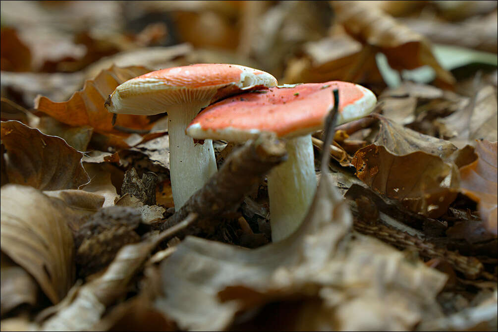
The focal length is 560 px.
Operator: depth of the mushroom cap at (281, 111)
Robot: 0.163 m
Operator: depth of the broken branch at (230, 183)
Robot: 0.160 m
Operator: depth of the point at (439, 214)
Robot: 0.191 m
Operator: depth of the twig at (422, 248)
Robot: 0.174 m
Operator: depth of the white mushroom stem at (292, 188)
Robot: 0.180 m
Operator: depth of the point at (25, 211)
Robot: 0.163 m
